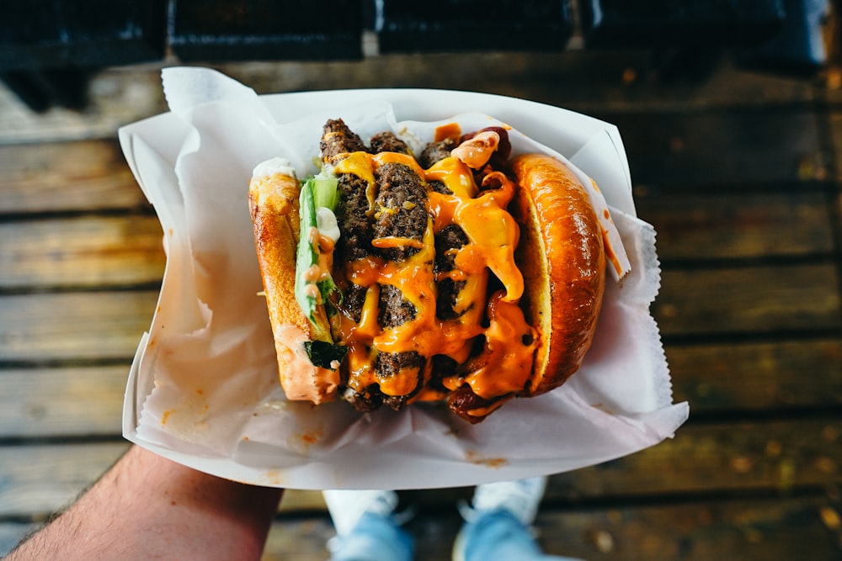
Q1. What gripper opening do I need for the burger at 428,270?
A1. 9.5 cm

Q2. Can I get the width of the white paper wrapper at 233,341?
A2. 20.7 cm

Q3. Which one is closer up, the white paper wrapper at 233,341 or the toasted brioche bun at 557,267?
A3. the toasted brioche bun

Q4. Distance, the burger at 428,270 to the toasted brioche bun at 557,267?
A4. 4.3 cm

